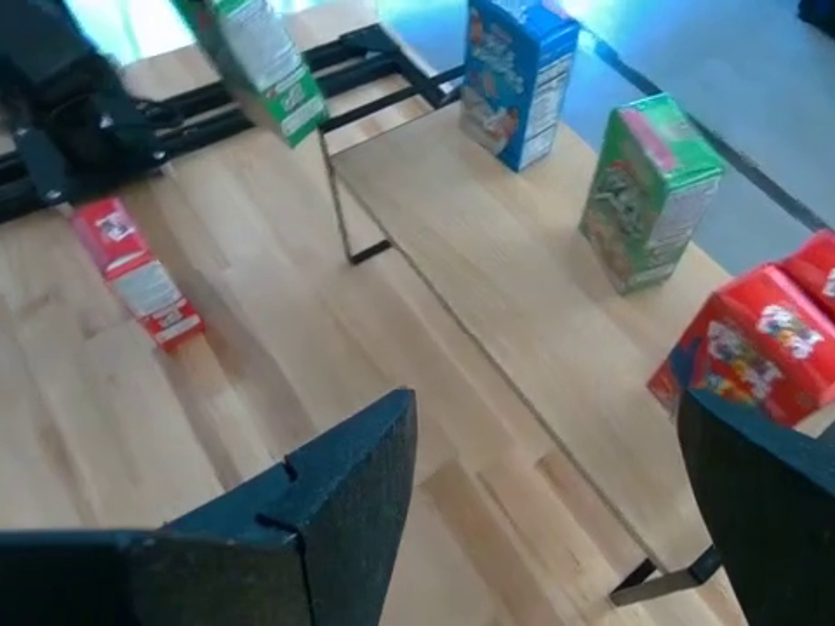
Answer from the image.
The horizontal direction the green cereal box at pixel (658, 173) must move in the image to reach the red box at pixel (136, 277) is left.
from the camera's view, the green cereal box at pixel (658, 173) is, relative to the blue cereal box at pixel (522, 33), on the right.
Vertical direction of the green cereal box at pixel (658, 173) from the red box at pixel (136, 277) in the frame: up
Gripper direction (vertical, image) to get away from the blue cereal box at pixel (522, 33): down.
